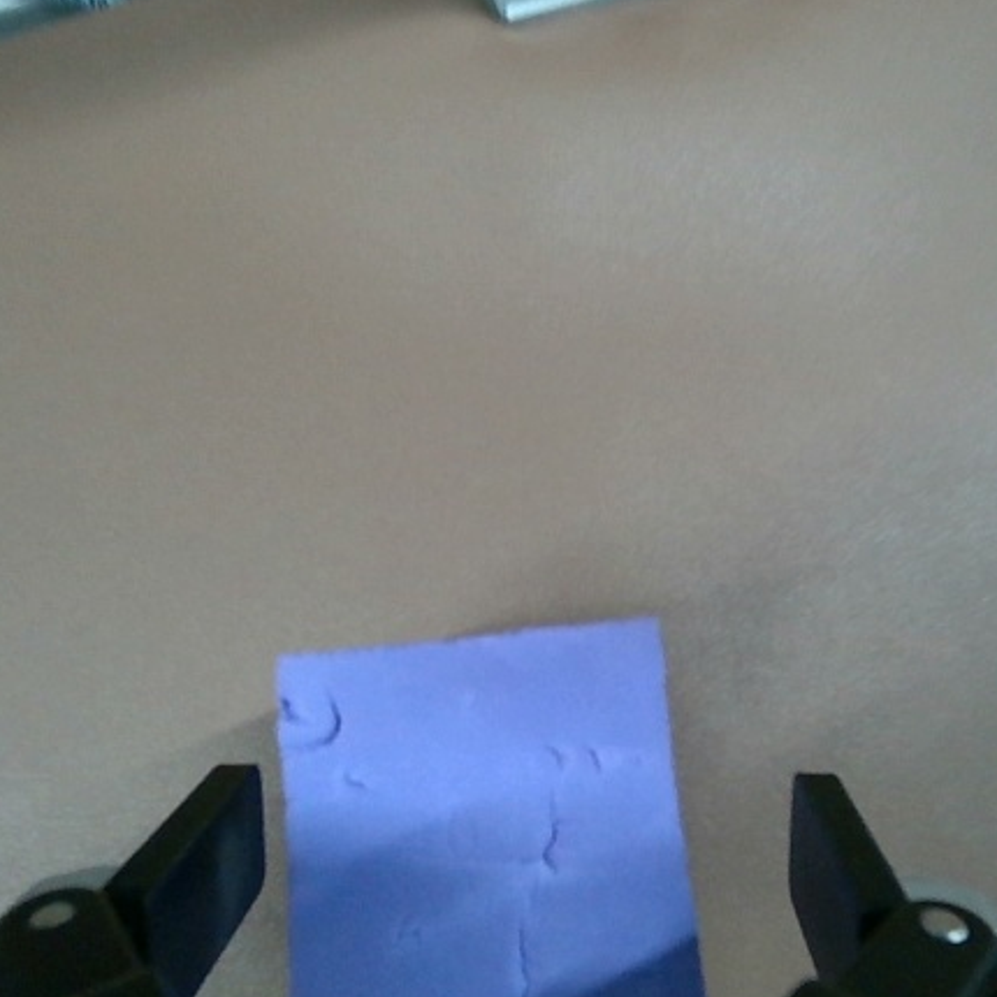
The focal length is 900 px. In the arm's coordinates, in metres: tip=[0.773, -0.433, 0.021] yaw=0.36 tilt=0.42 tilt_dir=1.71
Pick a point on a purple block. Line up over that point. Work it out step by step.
Purple block: pixel (488, 845)
Spot straight below the gripper: (528, 818)
Offset right in the image ≈ -0.007 m
Offset up in the image ≈ -0.002 m
Image right, in the arm's axes = (cos(yaw), sin(yaw)) = (cos(0.36), sin(0.36)) = (0.936, 0.352)
Image up, in the arm's axes = (-sin(yaw), cos(yaw)) = (-0.352, 0.936)
Move = offset right * image right + offset up * image up = -0.007 * (0.936, 0.352) + (-0.002) * (-0.352, 0.936) = (-0.006, -0.004) m
New position = tip + move = (0.773, -0.433) + (-0.006, -0.004) = (0.767, -0.437) m
Distance to move = sqrt((-0.006)^2 + (-0.004)^2) = 0.007 m
Lined up to begin with (within 0.02 m)? 0.007 < 0.02, so yes
